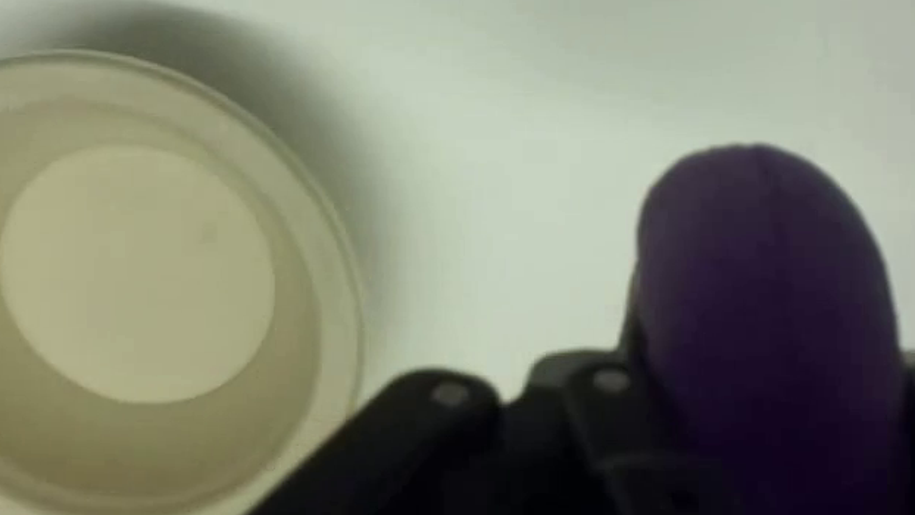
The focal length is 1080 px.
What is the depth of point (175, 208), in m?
0.333
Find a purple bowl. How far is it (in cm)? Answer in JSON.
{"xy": [764, 256], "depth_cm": 13.7}
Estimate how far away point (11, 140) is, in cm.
31.3
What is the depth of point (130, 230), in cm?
33.6
